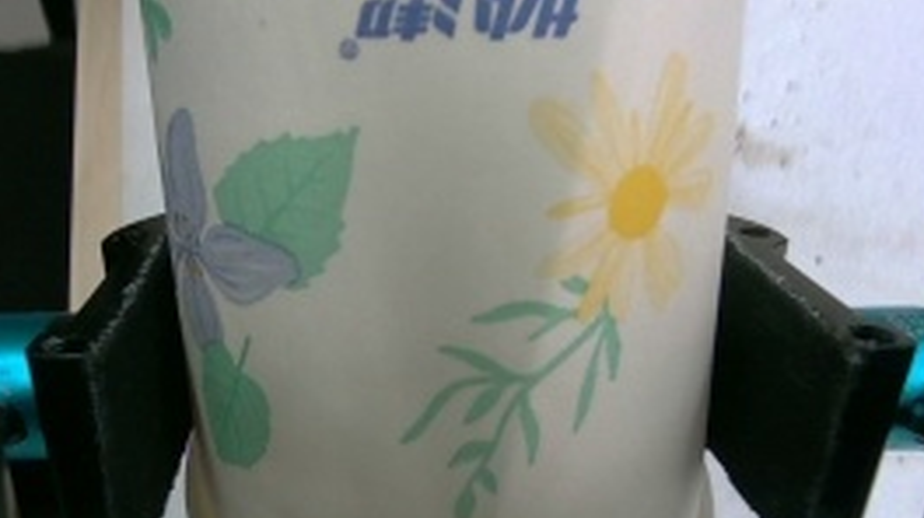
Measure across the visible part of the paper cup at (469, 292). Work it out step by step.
True size ≈ 6.0 cm
Edge pixels: (180, 292), (719, 292)
Size in the image = 719 − 180 = 539 px
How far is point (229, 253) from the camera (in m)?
0.076
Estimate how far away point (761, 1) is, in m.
0.239
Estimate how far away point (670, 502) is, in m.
0.088
